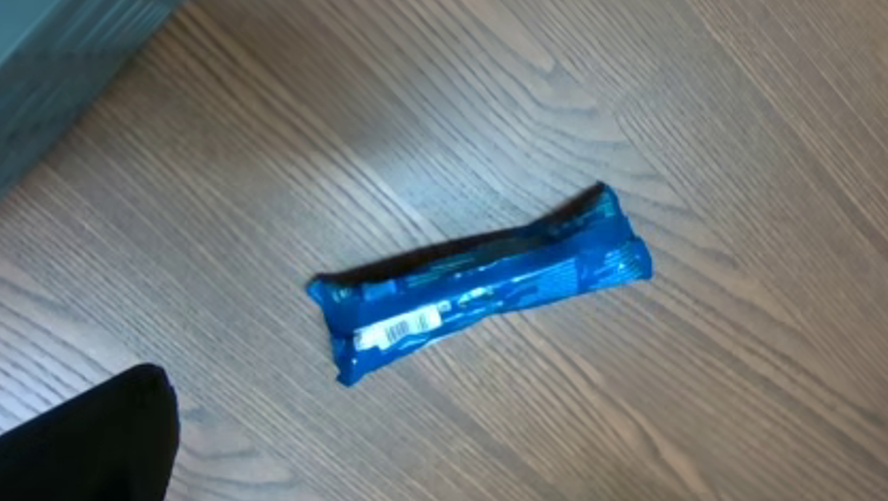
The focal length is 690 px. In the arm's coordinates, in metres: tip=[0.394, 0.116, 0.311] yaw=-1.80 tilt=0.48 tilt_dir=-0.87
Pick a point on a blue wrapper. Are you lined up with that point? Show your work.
Blue wrapper: pixel (512, 269)
Spot straight below the gripper: (365, 174)
Offset right in the picture ≈ 0.080 m
Offset up in the picture ≈ -0.052 m
Picture right, in the arm's axes = (cos(yaw), sin(yaw)) = (cos(-1.80), sin(-1.80)) = (-0.227, -0.974)
Picture up, in the arm's axes = (-sin(yaw), cos(yaw)) = (0.974, -0.227)
Move = offset right × picture right + offset up × picture up = 0.080 × (-0.227, -0.974) + (-0.052) × (0.974, -0.227) = (-0.069, -0.066) m
Target = tip + move = (0.394, 0.116) + (-0.069, -0.066) = (0.325, 0.050) m
Distance to move = √((-0.069)² + (-0.066)²) = 0.095 m
Lined up (within 0.02 m)? 0.095 ≥ 0.02, so no
